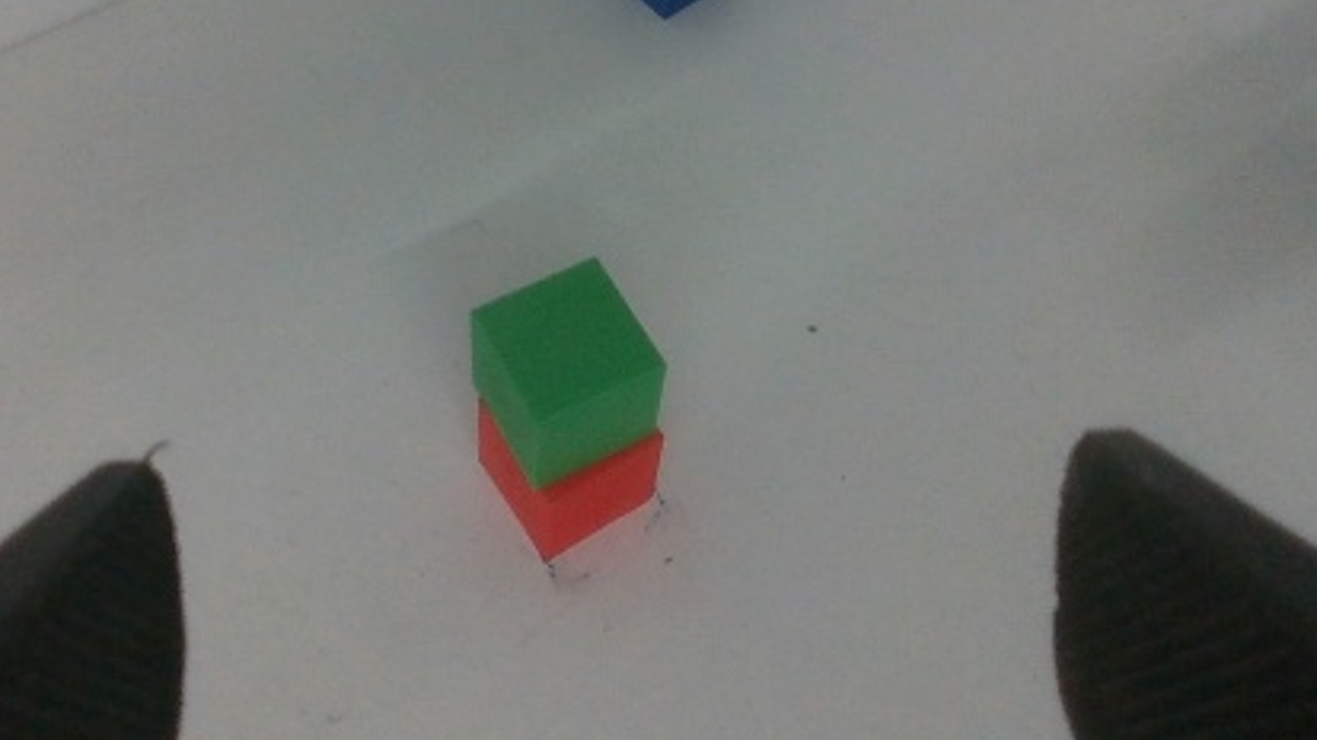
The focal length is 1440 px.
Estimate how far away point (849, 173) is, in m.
0.671
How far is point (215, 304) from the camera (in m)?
0.625
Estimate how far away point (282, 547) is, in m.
0.554
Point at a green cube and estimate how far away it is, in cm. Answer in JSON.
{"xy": [566, 362], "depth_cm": 48.4}
